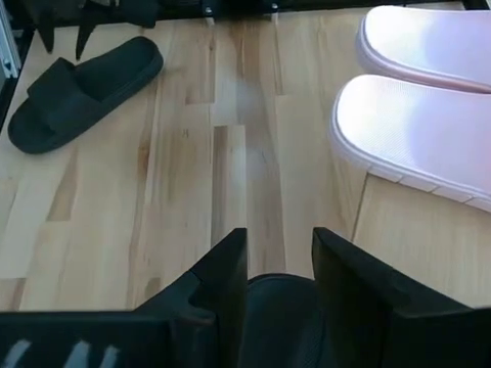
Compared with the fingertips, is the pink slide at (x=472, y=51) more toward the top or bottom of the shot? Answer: top
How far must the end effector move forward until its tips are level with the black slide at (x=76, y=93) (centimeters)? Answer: 35.1 cm
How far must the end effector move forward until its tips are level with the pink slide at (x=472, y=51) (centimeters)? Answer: 19.1 cm
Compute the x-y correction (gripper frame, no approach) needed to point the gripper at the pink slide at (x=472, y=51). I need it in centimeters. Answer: right: 16.7 cm / up: 6.3 cm
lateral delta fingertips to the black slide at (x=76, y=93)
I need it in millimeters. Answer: left: 242 mm
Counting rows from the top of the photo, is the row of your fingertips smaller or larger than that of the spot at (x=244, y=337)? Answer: smaller
